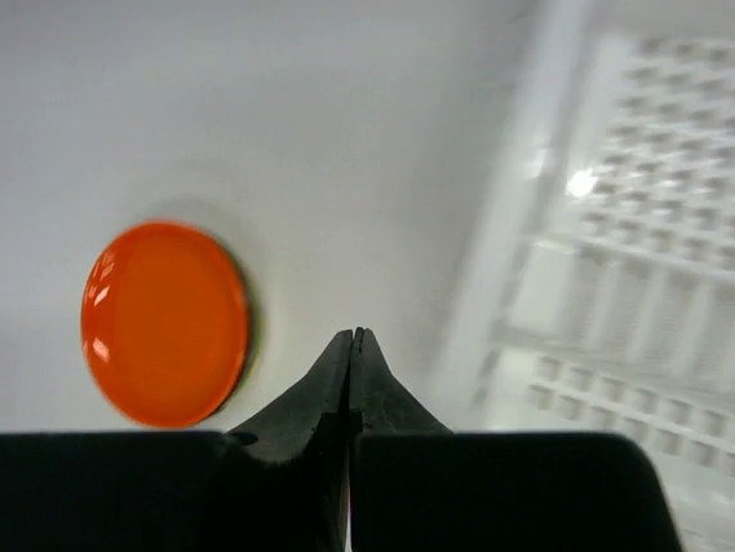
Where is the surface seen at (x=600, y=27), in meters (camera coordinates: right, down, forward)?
(0.158, -0.168, 0.341)

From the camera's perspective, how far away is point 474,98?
36.3 centimetres

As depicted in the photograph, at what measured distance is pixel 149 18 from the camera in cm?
44.2

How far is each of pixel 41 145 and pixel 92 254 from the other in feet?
0.381

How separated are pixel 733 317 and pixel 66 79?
556 mm

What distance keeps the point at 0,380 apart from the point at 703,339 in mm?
559

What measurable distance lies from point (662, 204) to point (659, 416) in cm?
13.4

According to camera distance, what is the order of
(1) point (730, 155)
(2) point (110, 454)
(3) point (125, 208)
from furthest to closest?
(3) point (125, 208)
(1) point (730, 155)
(2) point (110, 454)

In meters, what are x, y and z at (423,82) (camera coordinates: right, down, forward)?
(0.041, -0.142, 0.374)

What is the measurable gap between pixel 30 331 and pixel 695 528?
531 mm

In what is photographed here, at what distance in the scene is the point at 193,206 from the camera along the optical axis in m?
0.416

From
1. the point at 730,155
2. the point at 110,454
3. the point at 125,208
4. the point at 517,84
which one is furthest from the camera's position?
the point at 125,208

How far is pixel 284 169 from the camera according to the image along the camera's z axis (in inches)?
15.63

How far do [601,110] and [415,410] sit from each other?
31.5 cm

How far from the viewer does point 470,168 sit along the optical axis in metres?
0.360

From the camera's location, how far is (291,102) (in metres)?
0.400

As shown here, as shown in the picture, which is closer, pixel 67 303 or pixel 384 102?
pixel 384 102

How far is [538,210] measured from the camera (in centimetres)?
34.4

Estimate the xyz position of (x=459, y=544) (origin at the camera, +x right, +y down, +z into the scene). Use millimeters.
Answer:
(5, 16, 29)

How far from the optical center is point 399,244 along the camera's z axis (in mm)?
369

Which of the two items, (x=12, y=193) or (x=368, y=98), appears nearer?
(x=368, y=98)

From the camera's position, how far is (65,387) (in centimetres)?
43.8

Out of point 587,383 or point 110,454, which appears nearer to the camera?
point 110,454
